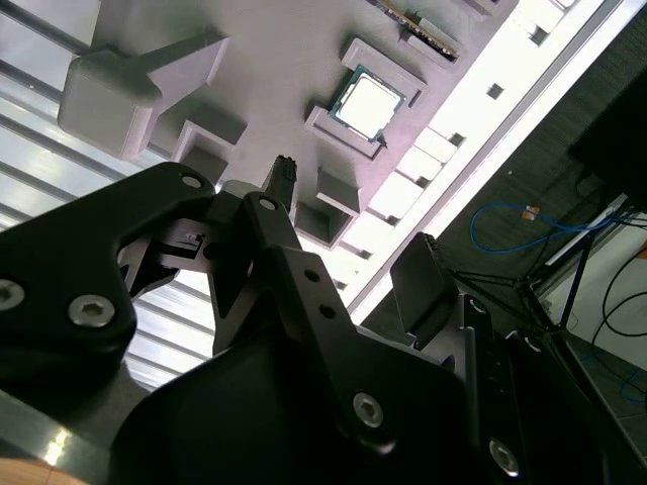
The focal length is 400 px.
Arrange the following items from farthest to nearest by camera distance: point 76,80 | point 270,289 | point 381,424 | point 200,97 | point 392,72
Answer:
point 200,97, point 392,72, point 76,80, point 270,289, point 381,424

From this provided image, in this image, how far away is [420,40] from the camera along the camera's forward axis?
22.8 centimetres

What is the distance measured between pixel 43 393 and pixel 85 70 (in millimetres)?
117

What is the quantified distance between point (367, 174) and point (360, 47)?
0.294 ft

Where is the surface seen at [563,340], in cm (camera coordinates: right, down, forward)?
(64.5, 26.7, 106.0)

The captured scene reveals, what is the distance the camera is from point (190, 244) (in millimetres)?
104

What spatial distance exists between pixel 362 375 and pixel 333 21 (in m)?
0.236

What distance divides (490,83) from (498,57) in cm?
1.7

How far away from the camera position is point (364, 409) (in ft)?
0.212

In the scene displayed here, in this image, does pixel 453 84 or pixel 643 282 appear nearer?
pixel 453 84

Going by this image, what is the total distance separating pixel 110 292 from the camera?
6.7 cm

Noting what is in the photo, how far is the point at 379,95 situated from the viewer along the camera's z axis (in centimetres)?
25.6

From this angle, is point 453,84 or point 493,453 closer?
point 493,453

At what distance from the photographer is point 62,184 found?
319 mm

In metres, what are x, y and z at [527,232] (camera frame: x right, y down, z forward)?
(0.681, -0.024, 1.324)

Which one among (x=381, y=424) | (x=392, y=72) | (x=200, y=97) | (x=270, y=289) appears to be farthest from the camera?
(x=200, y=97)

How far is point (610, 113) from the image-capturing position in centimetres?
109.6

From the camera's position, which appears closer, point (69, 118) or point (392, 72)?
point (69, 118)

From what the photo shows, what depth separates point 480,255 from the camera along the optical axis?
1.382 m

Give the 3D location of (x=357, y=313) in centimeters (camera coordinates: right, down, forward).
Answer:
(3.3, 7.1, 38.4)

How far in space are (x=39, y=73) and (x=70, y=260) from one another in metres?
0.281

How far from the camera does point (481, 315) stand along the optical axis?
0.112 metres
